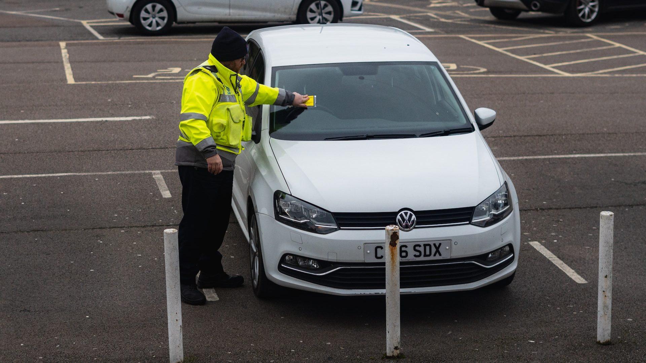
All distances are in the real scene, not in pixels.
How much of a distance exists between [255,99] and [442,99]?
153cm

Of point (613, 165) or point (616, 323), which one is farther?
point (613, 165)

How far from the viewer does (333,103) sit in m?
6.14

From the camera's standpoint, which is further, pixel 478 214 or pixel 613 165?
pixel 613 165

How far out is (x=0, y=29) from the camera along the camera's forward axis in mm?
18422

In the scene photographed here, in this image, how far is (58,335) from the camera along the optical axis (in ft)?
16.5

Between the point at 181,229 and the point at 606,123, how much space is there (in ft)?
24.3

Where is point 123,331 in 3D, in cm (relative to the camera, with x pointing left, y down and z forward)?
(128, 97, 509)

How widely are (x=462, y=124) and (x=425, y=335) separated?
1.77m

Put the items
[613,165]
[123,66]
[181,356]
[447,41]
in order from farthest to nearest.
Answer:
[447,41], [123,66], [613,165], [181,356]

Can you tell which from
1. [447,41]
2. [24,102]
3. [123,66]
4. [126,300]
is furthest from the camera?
[447,41]

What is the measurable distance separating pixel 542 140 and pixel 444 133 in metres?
4.63

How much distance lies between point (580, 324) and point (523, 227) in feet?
6.50

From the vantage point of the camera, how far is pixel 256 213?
211 inches

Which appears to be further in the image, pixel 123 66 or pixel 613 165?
pixel 123 66

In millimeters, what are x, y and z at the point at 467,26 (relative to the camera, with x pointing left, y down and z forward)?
(-3735, -4013, 20391)

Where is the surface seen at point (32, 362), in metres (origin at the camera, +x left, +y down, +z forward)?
(1.71, 1.07, 4.66)

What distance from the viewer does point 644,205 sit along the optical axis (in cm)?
775

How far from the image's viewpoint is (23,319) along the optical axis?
5.24 meters

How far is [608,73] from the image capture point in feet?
48.2

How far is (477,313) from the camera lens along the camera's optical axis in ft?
17.9

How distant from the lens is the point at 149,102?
1184 cm

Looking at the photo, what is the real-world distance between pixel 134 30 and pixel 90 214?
12183 mm
